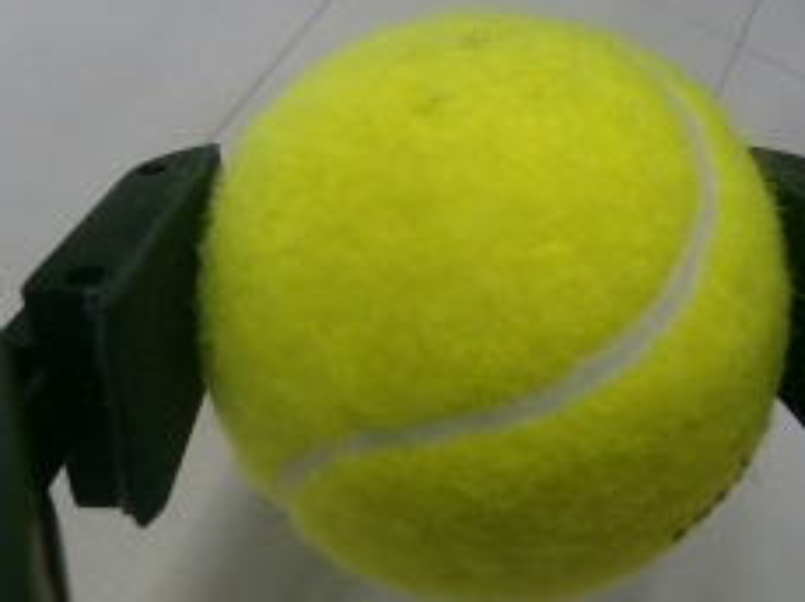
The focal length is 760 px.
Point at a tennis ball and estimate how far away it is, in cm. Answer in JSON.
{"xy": [495, 292], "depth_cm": 5.5}
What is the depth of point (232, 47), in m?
0.17
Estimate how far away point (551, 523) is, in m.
0.06
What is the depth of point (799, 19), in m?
0.21
